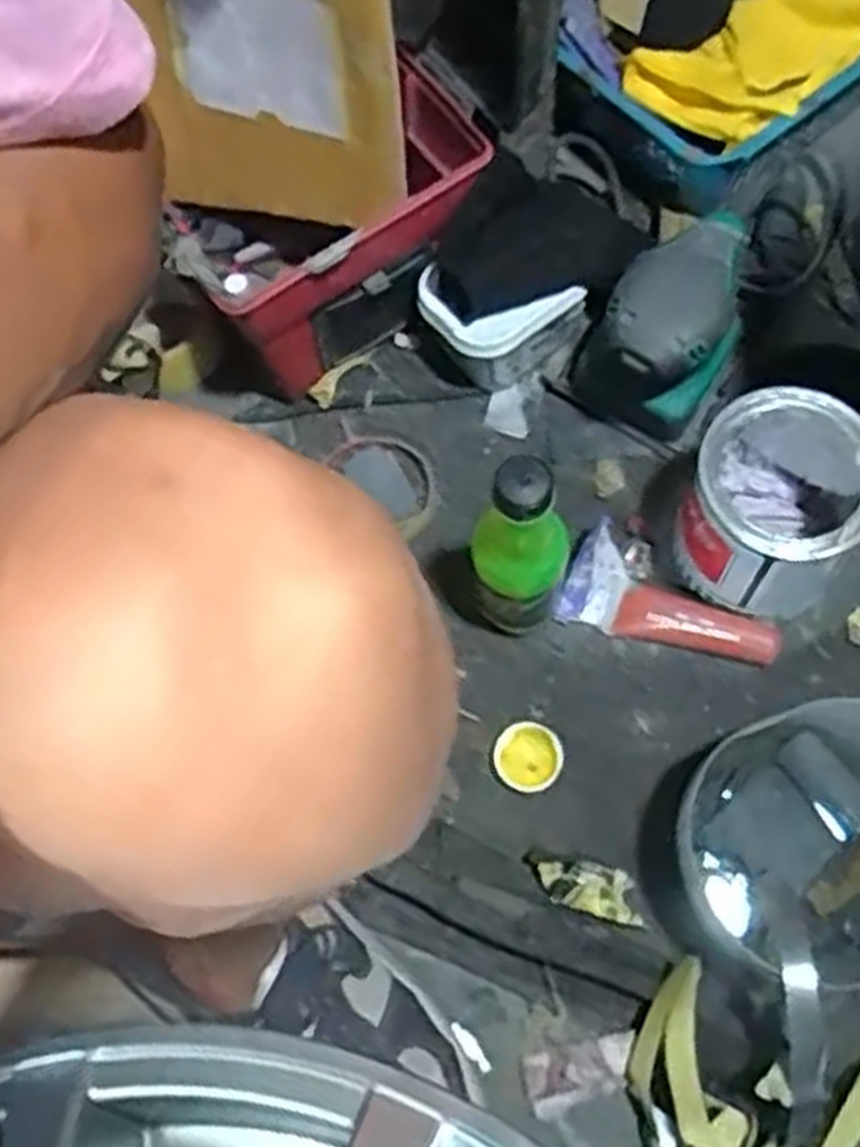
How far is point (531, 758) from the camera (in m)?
0.645
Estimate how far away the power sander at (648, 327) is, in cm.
70.2
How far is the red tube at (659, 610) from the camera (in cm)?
67.2
